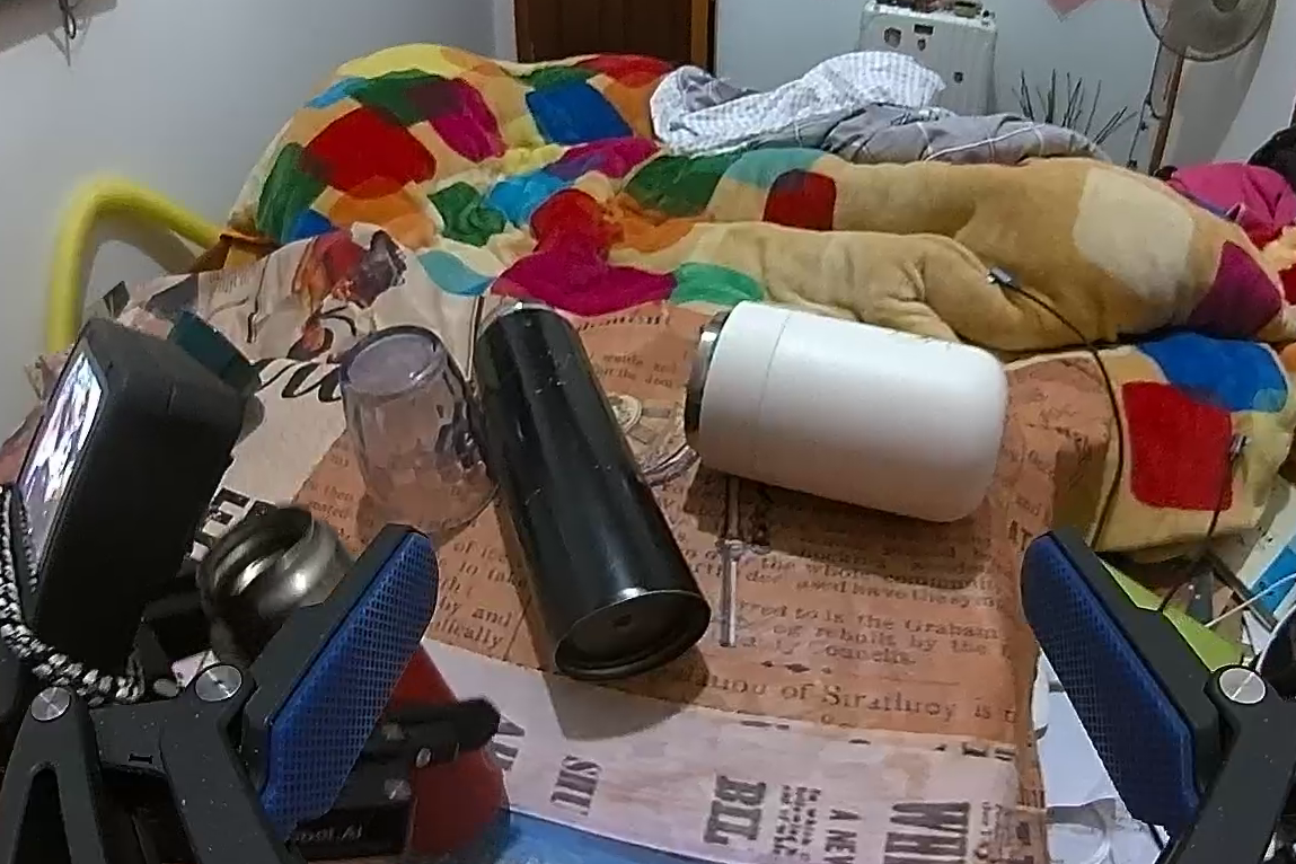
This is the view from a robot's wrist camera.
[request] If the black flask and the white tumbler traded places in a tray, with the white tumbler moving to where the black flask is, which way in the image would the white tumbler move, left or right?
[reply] Left.
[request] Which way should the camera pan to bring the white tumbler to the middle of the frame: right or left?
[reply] Right.
